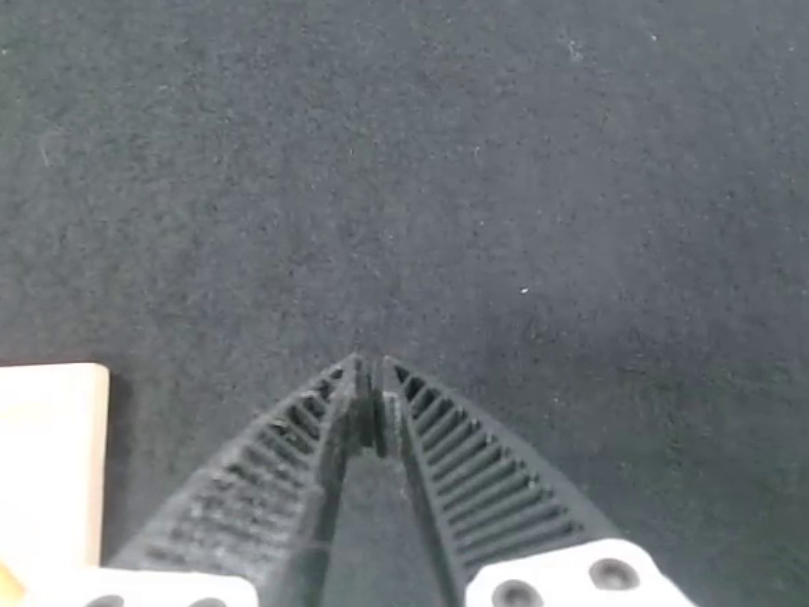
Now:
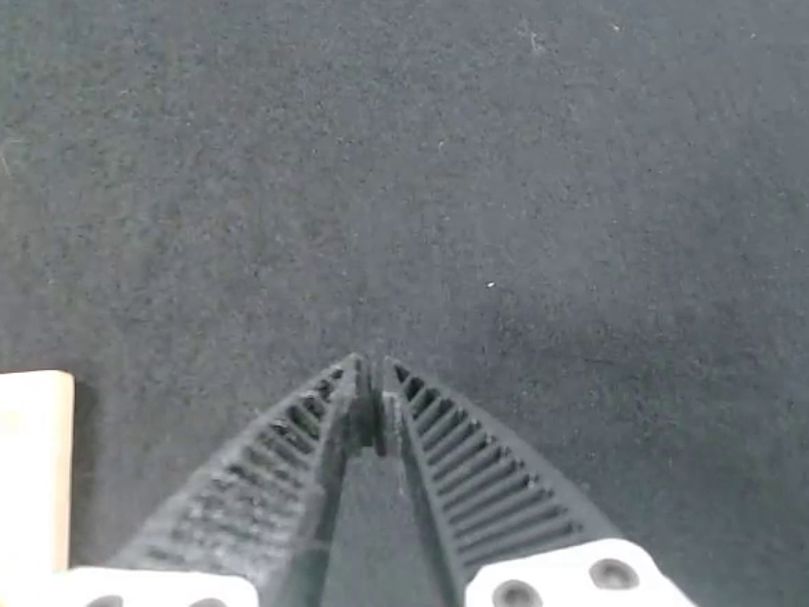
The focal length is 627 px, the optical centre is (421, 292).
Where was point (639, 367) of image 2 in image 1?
[672, 378]
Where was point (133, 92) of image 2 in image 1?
[173, 88]
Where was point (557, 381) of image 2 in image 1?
[589, 389]
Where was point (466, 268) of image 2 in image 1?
[500, 273]
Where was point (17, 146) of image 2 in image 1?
[57, 138]
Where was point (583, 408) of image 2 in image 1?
[615, 417]
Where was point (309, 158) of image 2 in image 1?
[346, 159]
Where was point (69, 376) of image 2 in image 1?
[105, 368]
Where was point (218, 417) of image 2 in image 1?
[251, 414]
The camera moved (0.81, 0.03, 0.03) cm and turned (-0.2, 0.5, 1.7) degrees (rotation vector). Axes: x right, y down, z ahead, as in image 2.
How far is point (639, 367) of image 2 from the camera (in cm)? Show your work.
Same point in image 1: (672, 378)
Lens distortion: small
Without the rotation = (672, 378) rotated by (0.2, -0.5, -1.7) degrees = (668, 368)
Shift in x = 668 - 639 = 29 px
Pixels from centre = 668 - 421 = 247 px
Depth = (focal length * move right - pixels from centre * move ahead) / shift = (627 * 0.81 - 247 * 0.03) / 29 = (507.87 - 7.41) / 29 = 500.46 / 29 = 17.3 cm
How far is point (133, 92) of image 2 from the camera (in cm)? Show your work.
Same point in image 1: (173, 88)
Lens distortion: small
Without the rotation = (173, 88) rotated by (0.2, -0.5, -1.7) degrees = (160, 92)
Shift in x = 160 - 133 = 27 px
Pixels from centre = 160 - 421 = -261 px
Depth = (focal length * move right - pixels from centre * move ahead) / shift = (627 * 0.81 - (-261) * 0.03) / 27 = (507.87 - (-7.83)) / 27 = 515.7 / 27 = 19.1 cm
